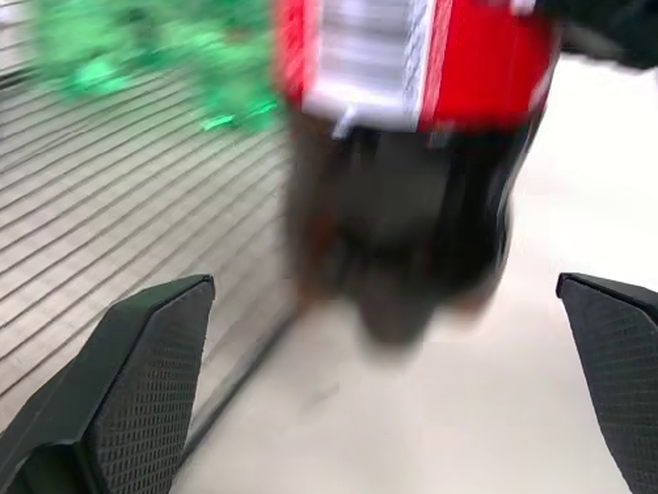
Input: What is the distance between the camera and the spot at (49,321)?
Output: It's about 8.4 in away.
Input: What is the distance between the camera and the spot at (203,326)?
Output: It's about 3.9 in away.
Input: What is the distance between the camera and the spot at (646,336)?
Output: It's about 2.9 in away.
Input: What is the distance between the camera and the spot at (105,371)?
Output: It's about 2.6 in away.
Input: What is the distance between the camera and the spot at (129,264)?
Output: It's about 9.5 in away.
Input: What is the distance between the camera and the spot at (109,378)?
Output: It's about 2.5 in away.
